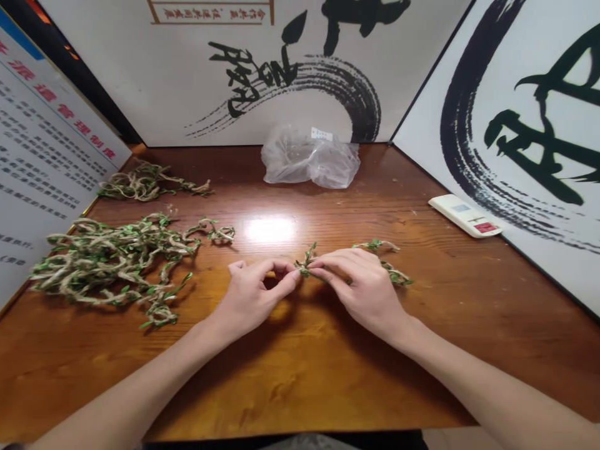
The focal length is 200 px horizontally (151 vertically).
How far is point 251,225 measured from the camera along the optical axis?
0.35m

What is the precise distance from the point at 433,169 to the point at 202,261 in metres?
0.56

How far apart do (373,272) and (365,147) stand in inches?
21.55

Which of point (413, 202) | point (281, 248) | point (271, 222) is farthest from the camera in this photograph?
point (413, 202)

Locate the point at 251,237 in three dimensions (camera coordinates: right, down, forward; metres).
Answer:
(-0.083, 0.029, 0.331)

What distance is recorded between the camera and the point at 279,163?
1.456 ft

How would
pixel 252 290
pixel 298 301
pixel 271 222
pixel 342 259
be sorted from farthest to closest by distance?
pixel 271 222
pixel 298 301
pixel 342 259
pixel 252 290

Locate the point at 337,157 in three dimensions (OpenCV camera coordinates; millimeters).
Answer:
(76, -186, 414)

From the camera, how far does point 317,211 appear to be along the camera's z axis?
1.263 feet

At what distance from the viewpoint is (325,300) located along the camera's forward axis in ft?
0.91

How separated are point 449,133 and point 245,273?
1.751 feet

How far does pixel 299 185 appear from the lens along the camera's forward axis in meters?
0.44

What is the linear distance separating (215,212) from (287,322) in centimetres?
27.1

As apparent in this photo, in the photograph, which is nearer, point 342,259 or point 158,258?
point 342,259

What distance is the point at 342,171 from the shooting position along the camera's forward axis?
42.8cm

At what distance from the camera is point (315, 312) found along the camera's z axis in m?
0.27

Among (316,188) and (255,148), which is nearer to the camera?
(316,188)

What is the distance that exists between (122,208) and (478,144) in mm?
694

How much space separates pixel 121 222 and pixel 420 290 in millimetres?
525

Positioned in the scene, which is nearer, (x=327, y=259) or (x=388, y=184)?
(x=327, y=259)

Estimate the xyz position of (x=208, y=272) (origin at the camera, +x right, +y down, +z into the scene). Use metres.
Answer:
(-0.137, 0.095, 0.286)

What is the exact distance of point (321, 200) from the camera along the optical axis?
40.8 centimetres

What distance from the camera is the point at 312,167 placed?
0.39 metres
